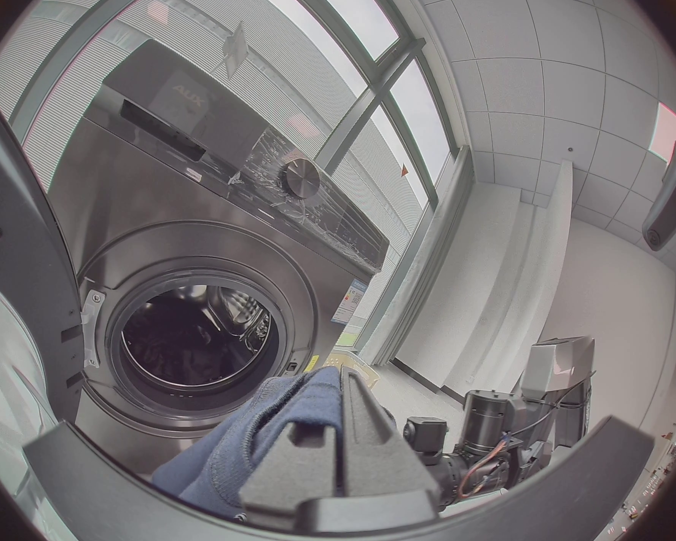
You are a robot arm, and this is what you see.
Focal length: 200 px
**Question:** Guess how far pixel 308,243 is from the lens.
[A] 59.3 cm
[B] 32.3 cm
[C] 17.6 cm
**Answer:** [B] 32.3 cm

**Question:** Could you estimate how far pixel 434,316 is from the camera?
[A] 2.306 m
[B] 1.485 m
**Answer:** [A] 2.306 m

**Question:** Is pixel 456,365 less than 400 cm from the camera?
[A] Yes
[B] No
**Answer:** [A] Yes

